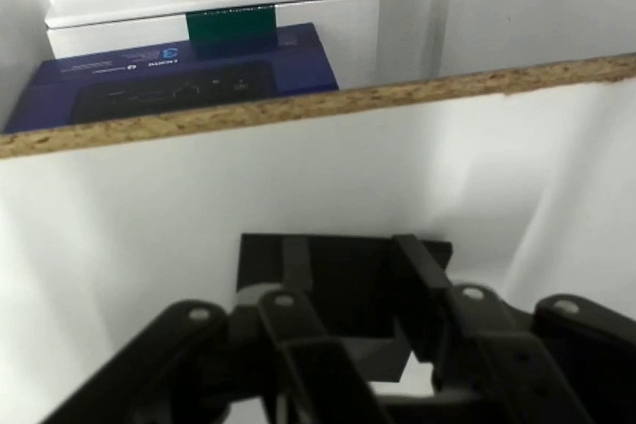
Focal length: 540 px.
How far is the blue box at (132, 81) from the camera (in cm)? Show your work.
Physical size ≈ 17.5 cm
Edge pixels: (20, 96), (326, 56)
Size in pixels = √((326 - 20)² + (96 - 56)²) = 309 px
Depth = focal length × physical size / size in pixels = 540 × 17.5 / 309 = 30.6 cm
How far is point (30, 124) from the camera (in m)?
0.280
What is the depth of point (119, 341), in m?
0.192
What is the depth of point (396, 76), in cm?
43.0
